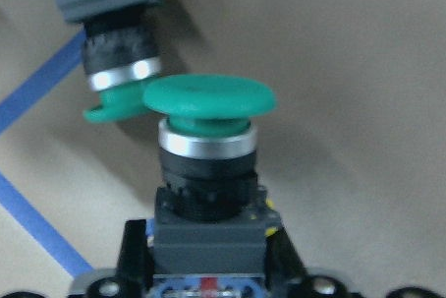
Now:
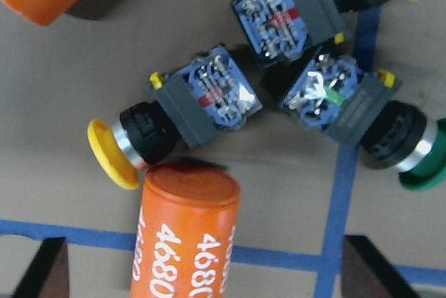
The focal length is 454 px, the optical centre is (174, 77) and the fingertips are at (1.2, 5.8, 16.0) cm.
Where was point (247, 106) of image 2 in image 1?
out of view
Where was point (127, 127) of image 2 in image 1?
out of view
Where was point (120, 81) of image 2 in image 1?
out of view
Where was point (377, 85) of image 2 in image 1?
out of view
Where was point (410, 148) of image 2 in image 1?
[126, 60]
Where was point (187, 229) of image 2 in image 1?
out of view
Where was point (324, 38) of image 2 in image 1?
out of view
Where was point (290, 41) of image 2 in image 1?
out of view
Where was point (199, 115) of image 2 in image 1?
out of view
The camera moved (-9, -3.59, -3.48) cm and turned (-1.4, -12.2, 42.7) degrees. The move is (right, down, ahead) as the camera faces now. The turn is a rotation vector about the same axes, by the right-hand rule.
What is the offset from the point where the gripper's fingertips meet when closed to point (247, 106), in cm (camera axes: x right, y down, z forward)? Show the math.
Match in image 1: out of view, so can't triangulate
Estimated depth ~ 20.0 cm
Right of the camera = (x - centre x) * depth / focal length = (247 - 174) * 20.0 / 454 = 3.2 cm
Down from the camera = (y - centre y) * depth / focal length = (106 - 77) * 20.0 / 454 = 1.3 cm
From the fingertips = (right, down, depth) - fingertips = (3.2, 1.3, 20.0) - (1.2, 5.8, 16.0) = (2.0, -4.5, 4.0) cm
Between the fingers? no
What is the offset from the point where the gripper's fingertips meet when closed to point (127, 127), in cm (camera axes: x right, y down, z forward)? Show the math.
Match in image 1: out of view, so can't triangulate
Estimated depth ~ 20.5 cm
Right of the camera = (x - centre x) * depth / focal length = (127 - 174) * 20.5 / 454 = -2.1 cm
Down from the camera = (y - centre y) * depth / focal length = (127 - 77) * 20.5 / 454 = 2.3 cm
From the fingertips = (right, down, depth) - fingertips = (-2.1, 2.3, 20.5) - (1.2, 5.8, 16.0) = (-3.3, -3.5, 4.5) cm
Between the fingers? no
